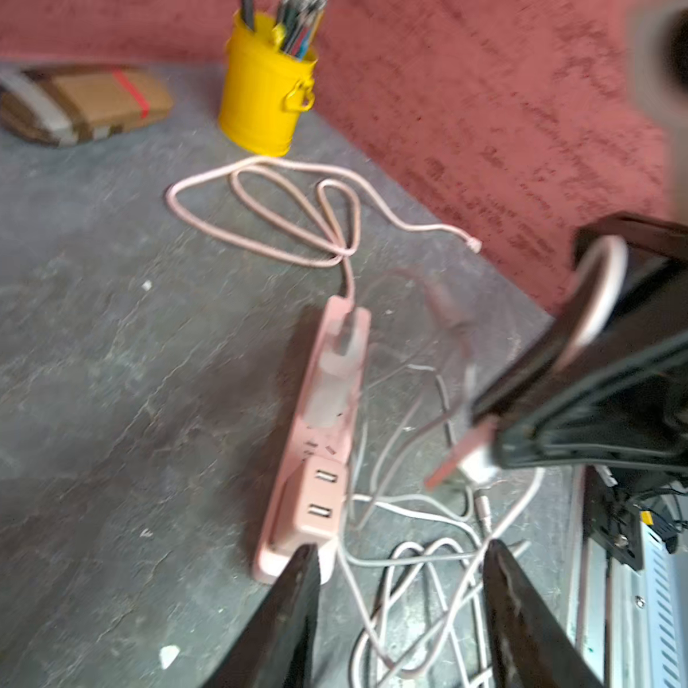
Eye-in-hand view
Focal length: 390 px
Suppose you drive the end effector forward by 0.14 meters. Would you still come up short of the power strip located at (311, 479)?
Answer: nope
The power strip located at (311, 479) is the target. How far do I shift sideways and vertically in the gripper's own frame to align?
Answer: left 0.048 meters, down 0.068 meters
